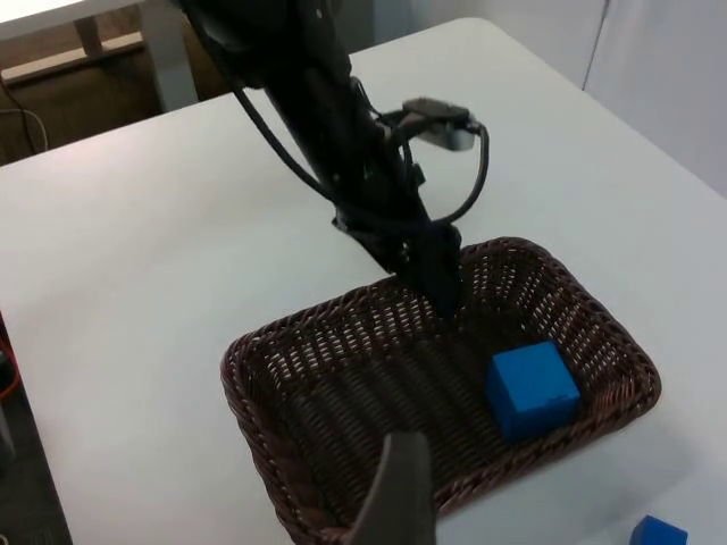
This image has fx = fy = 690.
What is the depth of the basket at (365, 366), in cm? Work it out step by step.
Actual size ≈ 29.8 cm
Edge pixels: (254, 459), (612, 316)
Apparent size = sqrt((612 - 254)^2 + (459 - 316)^2) = 386 px
Distance from the camera = focal length * actual size / apparent size = 690 * 29.8 / 386 = 53.3 cm
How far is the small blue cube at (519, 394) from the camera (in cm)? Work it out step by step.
Actual size ≈ 6.5 cm
Edge pixels: (491, 406), (569, 374)
Apparent size = sqrt((569 - 491)^2 + (406 - 374)^2) = 84 px
Distance from the camera = focal length * actual size / apparent size = 690 * 6.5 / 84 = 53.4 cm
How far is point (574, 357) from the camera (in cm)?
58.1
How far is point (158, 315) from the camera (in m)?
0.632
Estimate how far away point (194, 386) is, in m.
0.583
